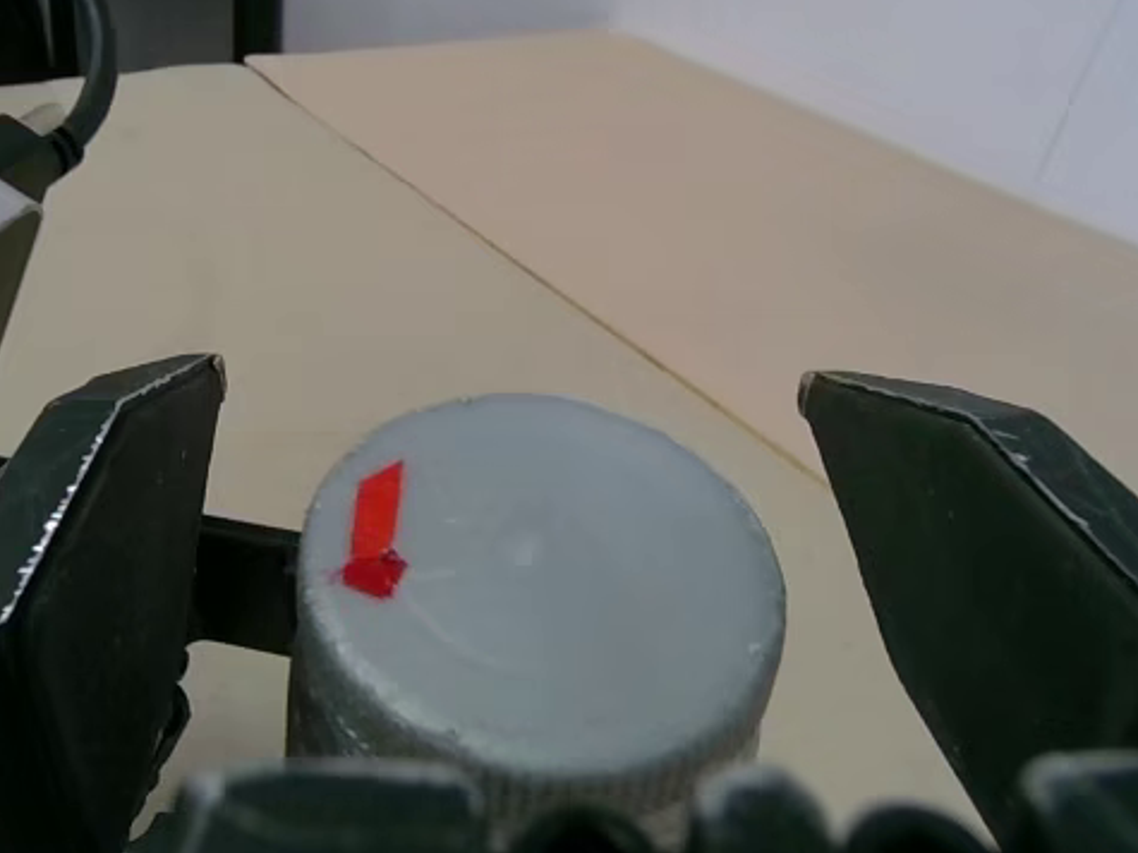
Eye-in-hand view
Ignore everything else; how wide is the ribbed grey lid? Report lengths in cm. 4.6
